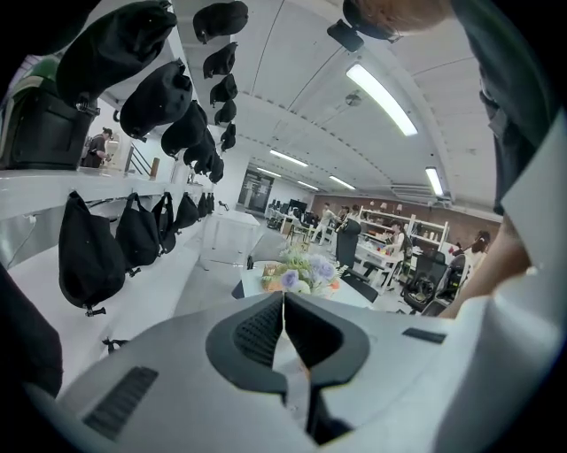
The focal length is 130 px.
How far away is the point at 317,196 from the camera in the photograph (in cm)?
513.7

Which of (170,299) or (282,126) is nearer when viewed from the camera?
(170,299)

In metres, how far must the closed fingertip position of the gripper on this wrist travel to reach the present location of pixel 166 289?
1.323

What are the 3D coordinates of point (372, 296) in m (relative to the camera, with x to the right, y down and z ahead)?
(1.018, 0.801, 1.245)

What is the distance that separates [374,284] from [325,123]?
3157 mm

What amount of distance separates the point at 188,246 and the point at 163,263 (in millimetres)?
1370

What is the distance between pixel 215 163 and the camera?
108.2 centimetres

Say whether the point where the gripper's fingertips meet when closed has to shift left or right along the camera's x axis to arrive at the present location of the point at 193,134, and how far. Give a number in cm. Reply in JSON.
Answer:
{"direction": "left", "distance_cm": 36.2}

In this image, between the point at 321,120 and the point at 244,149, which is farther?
the point at 244,149

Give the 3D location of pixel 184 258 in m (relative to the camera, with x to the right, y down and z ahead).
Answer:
(-1.188, 0.396, 1.394)

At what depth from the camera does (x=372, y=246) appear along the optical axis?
2431 millimetres

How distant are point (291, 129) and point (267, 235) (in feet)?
9.410

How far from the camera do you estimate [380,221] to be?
390.4cm

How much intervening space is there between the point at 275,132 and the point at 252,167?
168.5 centimetres

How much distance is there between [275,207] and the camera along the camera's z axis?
4.768 m

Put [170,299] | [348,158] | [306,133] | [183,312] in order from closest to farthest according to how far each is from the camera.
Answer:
[170,299]
[183,312]
[306,133]
[348,158]

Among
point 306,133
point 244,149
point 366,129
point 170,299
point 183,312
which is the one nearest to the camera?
point 170,299

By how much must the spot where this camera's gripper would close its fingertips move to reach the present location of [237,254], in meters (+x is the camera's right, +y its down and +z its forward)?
(-0.836, 0.470, 2.278)

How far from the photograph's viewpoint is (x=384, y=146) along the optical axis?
2.181 m

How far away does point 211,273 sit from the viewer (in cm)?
160.9

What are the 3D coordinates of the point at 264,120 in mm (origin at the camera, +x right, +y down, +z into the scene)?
(-423, -2488, 2652)

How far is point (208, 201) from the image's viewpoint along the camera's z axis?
1.374 metres

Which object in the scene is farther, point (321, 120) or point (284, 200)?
point (284, 200)

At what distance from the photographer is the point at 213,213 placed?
154.8 centimetres

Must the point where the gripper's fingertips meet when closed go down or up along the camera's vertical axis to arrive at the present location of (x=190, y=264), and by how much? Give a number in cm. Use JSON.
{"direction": "down", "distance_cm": 39.4}

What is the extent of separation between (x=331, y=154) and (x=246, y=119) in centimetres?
242.0

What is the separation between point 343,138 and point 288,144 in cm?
164.5
